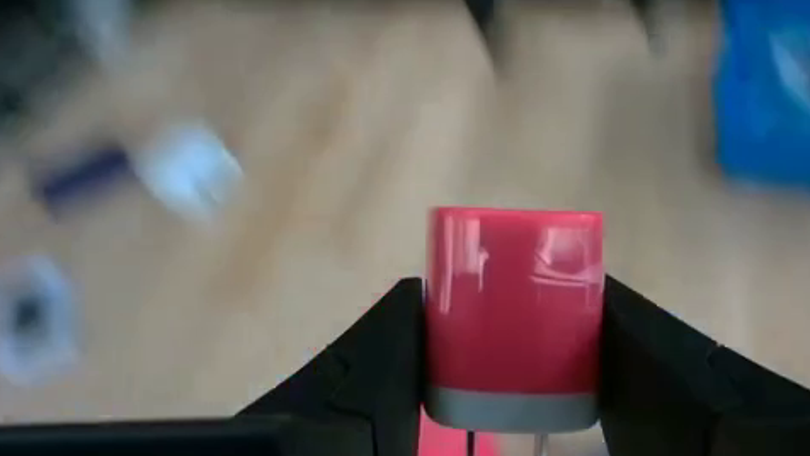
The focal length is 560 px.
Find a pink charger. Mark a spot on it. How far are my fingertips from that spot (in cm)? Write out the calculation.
Where the fingertips would meet: pixel (517, 307), depth ≈ 10.9 cm
Pink charger: pixel (518, 274), depth ≈ 8.3 cm
Ahead = object depth - fingertip depth = 8.3 - 10.9 = -2.6 cm
Right of the fingertips ≈ -0.2 cm
Down from the fingertips ≈ -0.9 cm
Total distance = √(ahead² + right² + down²) = √((-2.6)² + (-0.2)² + (-0.9)²) = 2.8 cm
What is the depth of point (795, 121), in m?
0.294
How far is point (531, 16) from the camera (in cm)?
48.7
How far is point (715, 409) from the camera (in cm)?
6.0
